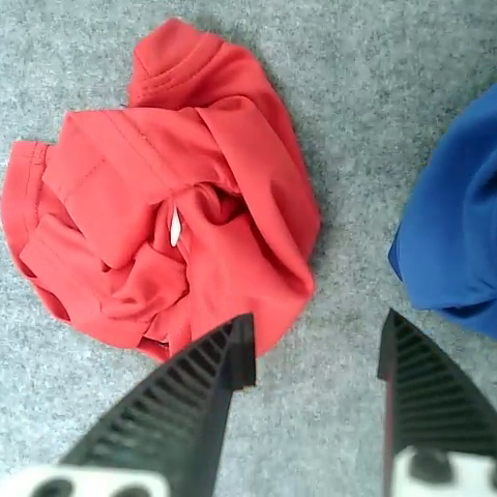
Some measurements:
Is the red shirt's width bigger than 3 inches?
yes
